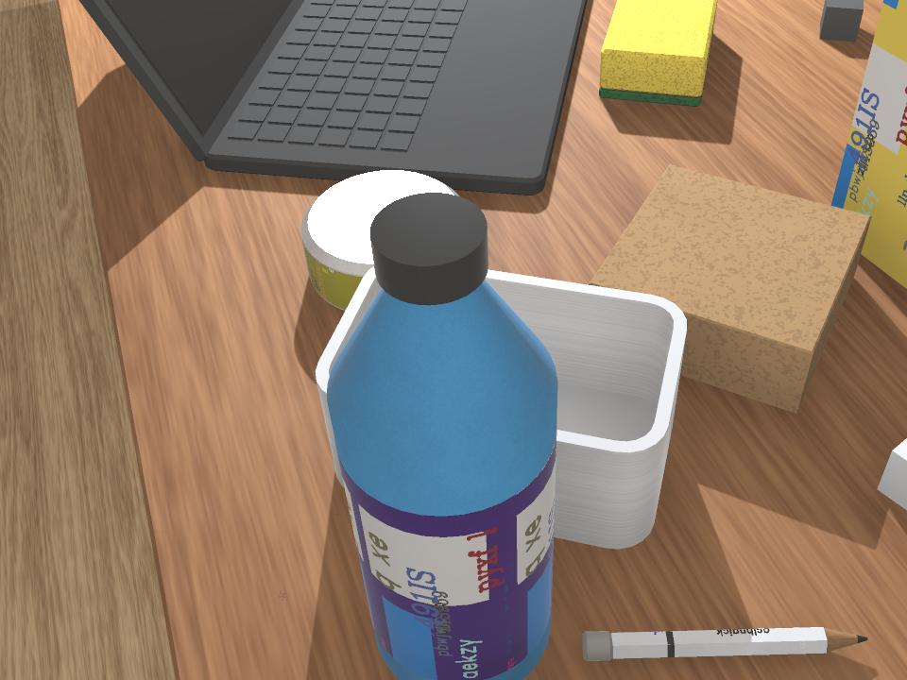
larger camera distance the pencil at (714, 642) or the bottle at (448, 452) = The pencil
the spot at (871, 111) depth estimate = 492 mm
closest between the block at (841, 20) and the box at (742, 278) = The box
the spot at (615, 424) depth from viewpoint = 458 mm
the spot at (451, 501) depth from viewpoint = 288 mm
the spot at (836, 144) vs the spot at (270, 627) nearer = The spot at (270, 627)
